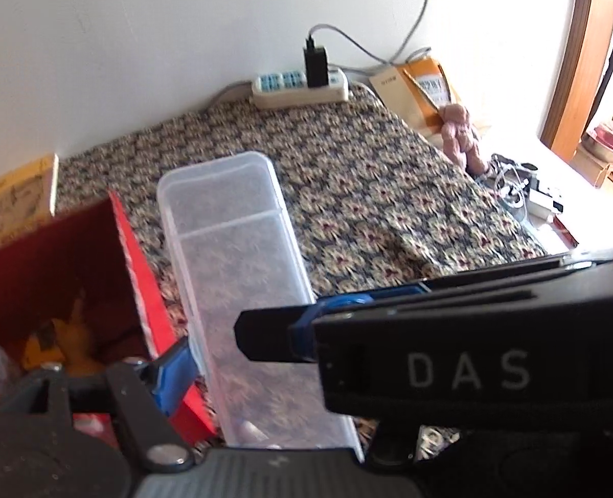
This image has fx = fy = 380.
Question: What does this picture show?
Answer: A black gripper is held over a surface covered in floral-patterned cloth, with a clear plastic container, a red box, a power strip and some cables around it.

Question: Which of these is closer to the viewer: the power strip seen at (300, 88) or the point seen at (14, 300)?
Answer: point seen at (14, 300)

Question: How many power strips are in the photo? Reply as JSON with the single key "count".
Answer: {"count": 1}

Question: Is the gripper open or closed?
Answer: The gripper is open.

